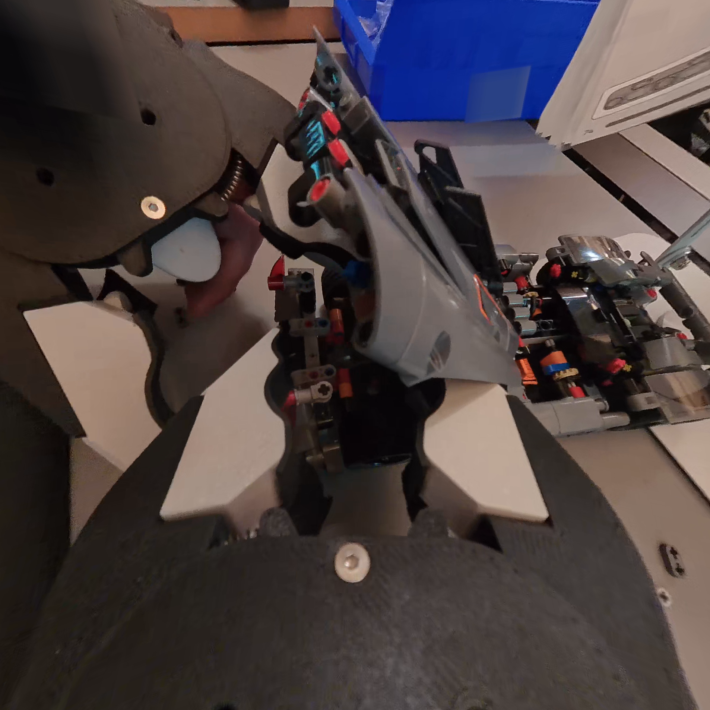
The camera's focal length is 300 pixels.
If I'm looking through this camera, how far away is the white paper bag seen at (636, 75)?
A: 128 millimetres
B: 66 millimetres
A

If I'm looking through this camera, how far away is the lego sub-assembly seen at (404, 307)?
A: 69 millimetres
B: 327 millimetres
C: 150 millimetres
A

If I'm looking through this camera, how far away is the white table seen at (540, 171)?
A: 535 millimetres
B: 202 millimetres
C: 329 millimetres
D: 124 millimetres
C

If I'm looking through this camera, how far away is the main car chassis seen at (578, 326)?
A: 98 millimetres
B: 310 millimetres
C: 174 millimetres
C

